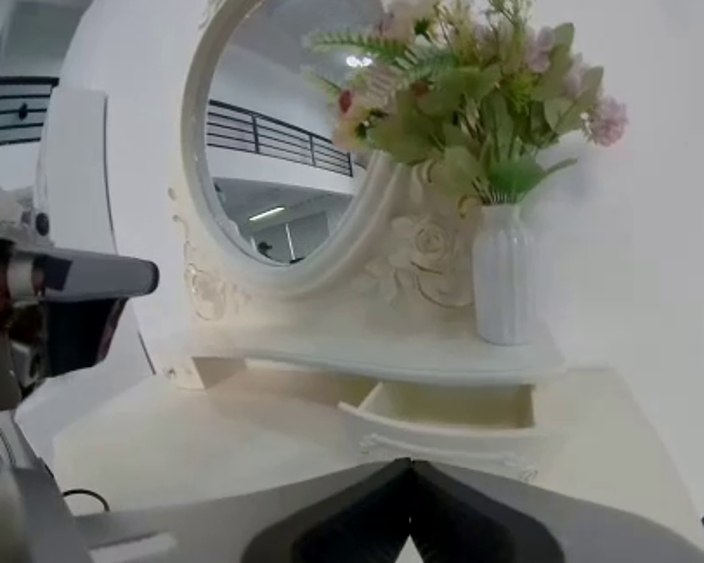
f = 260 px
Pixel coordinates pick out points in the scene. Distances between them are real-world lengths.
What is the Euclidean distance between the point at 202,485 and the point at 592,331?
49.7 cm
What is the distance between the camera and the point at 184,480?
21.8 cm
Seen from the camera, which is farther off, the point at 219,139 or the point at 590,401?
the point at 219,139
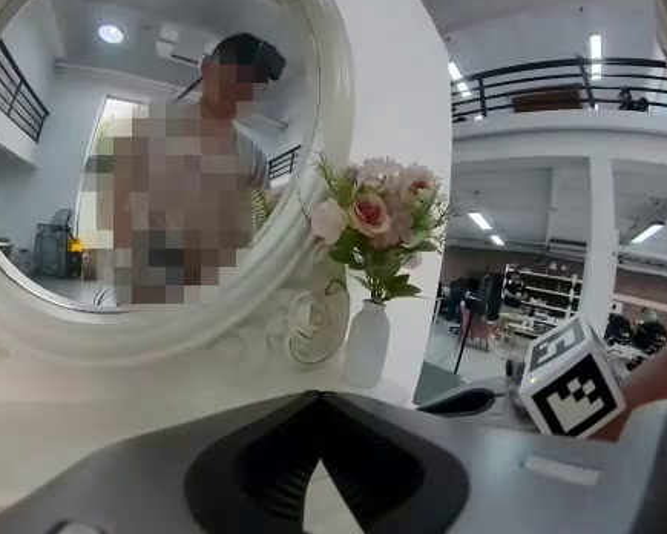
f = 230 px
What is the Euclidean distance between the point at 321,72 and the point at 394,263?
30.2 cm
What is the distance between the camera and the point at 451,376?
234.6 cm
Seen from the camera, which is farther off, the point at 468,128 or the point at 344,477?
the point at 468,128
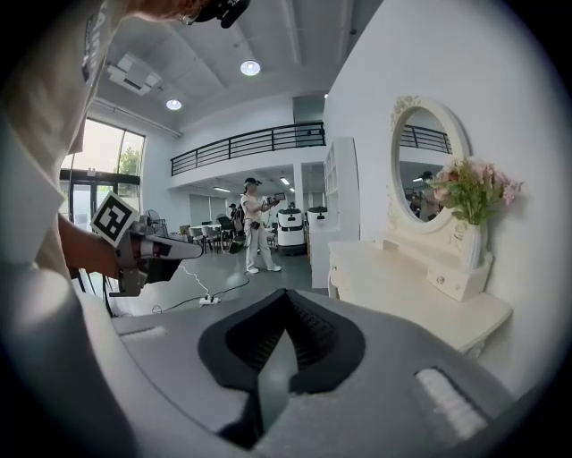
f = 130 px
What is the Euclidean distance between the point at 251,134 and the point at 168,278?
413.9 cm
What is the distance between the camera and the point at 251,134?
331.4 cm
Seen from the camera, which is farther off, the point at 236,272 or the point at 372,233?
the point at 236,272
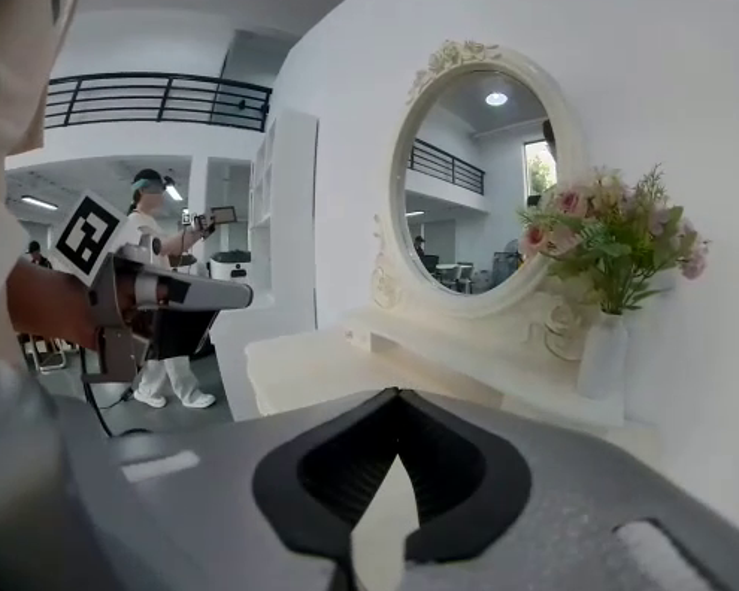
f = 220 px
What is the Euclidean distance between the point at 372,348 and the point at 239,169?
315.3 cm
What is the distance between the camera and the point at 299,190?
115.1 cm
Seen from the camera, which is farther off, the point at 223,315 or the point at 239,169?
the point at 239,169
